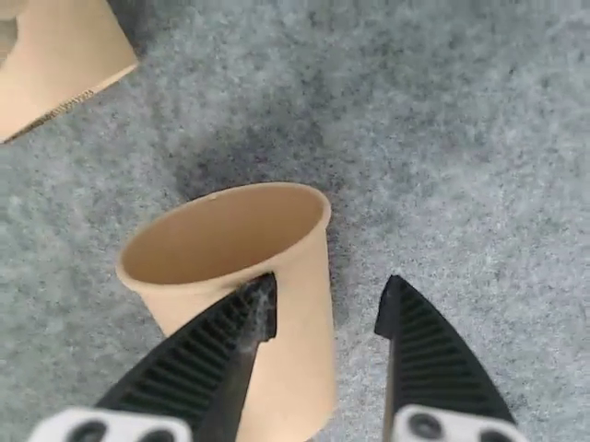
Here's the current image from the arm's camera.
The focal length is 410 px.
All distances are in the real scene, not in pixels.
Q: Give an estimate of the distance between pixel (536, 40) and pixel (85, 110).
A: 17.8 centimetres
Q: What's the camera's distance to pixel (536, 40)?
A: 16.0 centimetres
Q: Please determine how far apart pixel (193, 390) and pixel (502, 19) are.
A: 16.5 centimetres
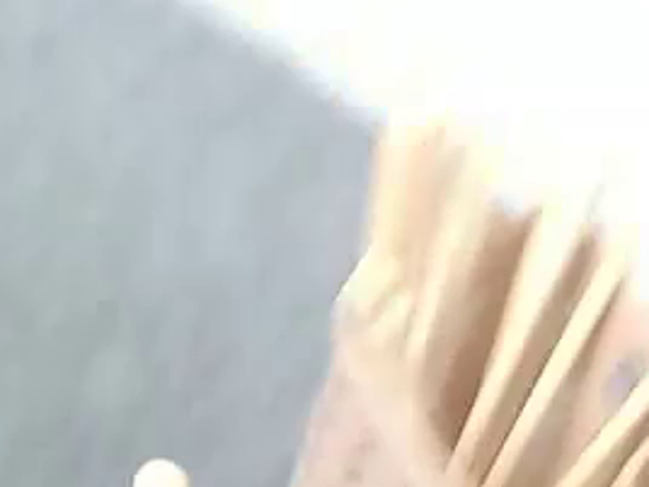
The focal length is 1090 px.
Q: Give an estimate of the distance between pixel (267, 430) and pixel (446, 136).
A: 18.4 centimetres
Q: What's the camera's distance to pixel (299, 362)?
A: 42.7 centimetres
Q: Please determine how far apart pixel (299, 362) and pixel (156, 224) are.
A: 8.8 centimetres
